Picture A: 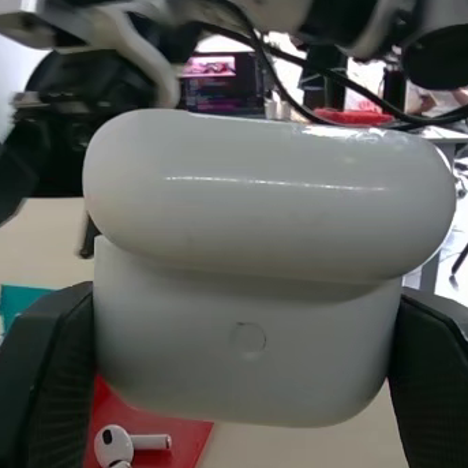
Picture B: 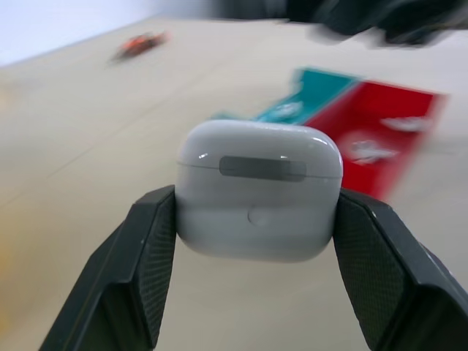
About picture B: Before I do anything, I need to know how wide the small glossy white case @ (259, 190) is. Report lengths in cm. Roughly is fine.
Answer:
5 centimetres.
